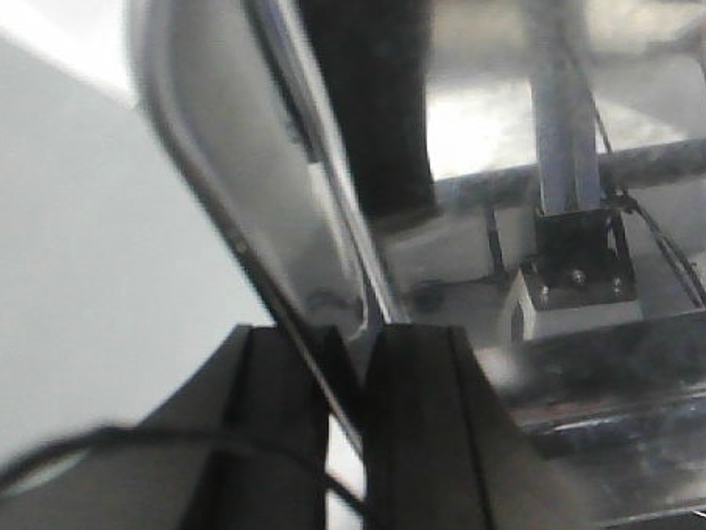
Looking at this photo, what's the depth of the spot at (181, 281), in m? 1.107
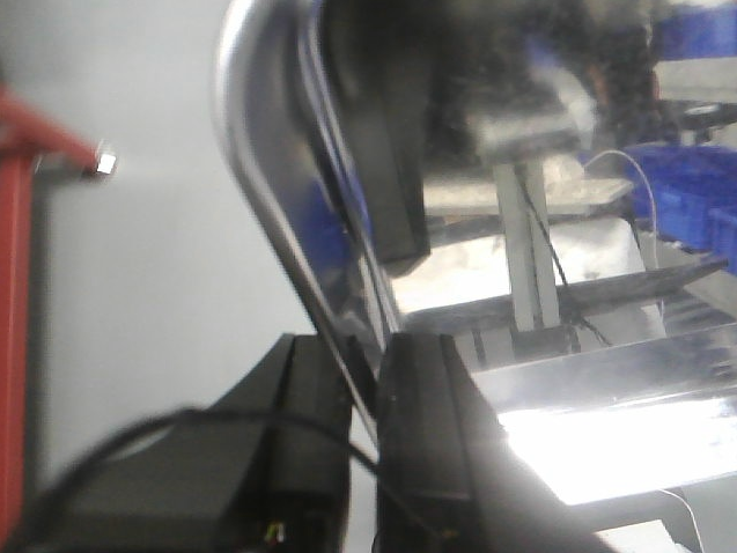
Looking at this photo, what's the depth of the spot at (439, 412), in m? 0.095
